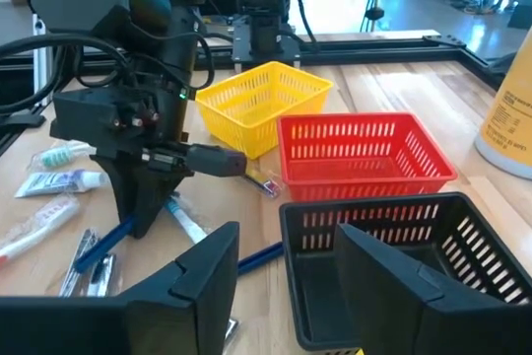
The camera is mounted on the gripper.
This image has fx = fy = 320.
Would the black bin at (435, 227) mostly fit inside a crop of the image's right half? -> yes
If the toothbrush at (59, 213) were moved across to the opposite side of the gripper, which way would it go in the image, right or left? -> right
